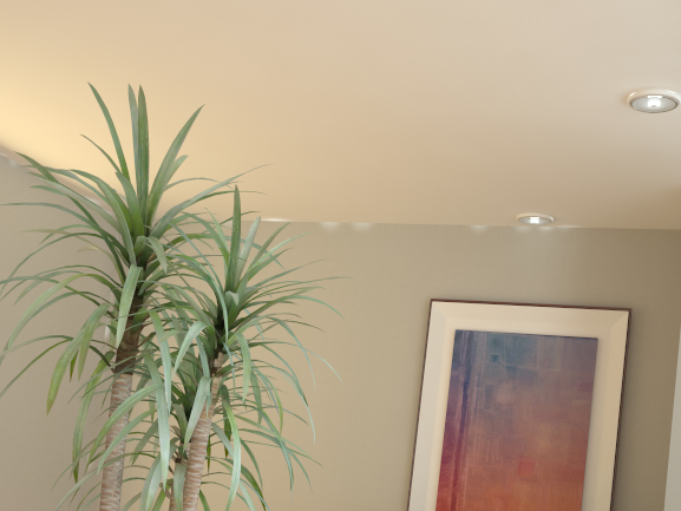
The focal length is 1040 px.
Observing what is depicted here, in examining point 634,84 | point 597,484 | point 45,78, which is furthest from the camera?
point 597,484

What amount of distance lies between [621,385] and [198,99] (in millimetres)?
3117

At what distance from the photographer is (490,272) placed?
6972 millimetres

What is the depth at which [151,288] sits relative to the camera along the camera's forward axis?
2.46 metres

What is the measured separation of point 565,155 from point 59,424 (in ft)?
13.2

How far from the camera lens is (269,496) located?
279 inches

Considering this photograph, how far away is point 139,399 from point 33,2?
9.32 feet

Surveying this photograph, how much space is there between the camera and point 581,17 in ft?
13.2

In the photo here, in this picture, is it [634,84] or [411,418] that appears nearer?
[634,84]

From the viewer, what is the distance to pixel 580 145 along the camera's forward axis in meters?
5.37

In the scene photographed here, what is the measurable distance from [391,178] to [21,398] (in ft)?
9.51

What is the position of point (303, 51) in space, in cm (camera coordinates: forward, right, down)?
(462, -16, -87)

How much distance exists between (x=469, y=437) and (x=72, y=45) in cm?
349

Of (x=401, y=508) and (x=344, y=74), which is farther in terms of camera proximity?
(x=401, y=508)

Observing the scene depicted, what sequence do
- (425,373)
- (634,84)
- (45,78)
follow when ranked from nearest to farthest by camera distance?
(634,84) < (45,78) < (425,373)

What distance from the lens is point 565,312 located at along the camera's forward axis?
669 centimetres

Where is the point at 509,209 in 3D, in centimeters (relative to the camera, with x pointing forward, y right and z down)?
(662, 105, -28)

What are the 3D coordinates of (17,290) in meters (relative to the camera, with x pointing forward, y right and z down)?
(6.87, -2.15, 0.23)

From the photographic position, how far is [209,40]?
462cm

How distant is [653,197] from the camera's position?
6.06 meters

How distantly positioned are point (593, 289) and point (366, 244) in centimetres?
158

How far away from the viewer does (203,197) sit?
241cm

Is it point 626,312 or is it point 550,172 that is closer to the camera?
point 550,172
